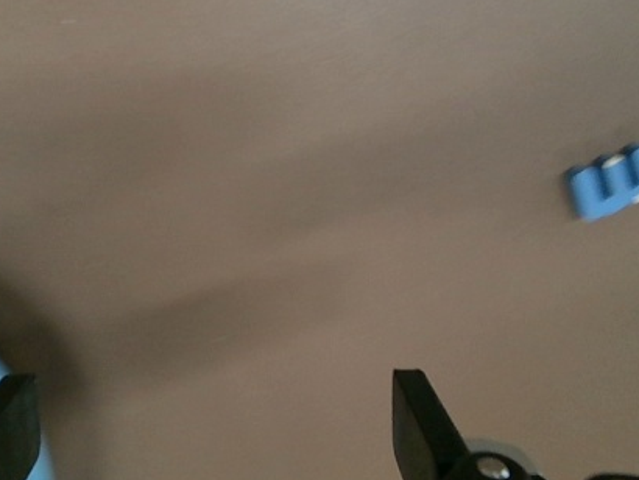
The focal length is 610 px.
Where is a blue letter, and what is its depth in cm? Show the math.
Location: (622, 180)
Endpoints: (607, 158), (626, 206)
Size in pixels = √((626 - 607)² + (206 - 158)²) = 52 px
Actual size ≈ 2.3 cm
Distance from the camera = focal length · actual size / size in pixels = 610 · 2.3 / 52 = 27.0 cm
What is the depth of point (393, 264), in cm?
26.8
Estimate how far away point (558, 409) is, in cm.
28.9
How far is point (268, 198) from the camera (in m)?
0.257
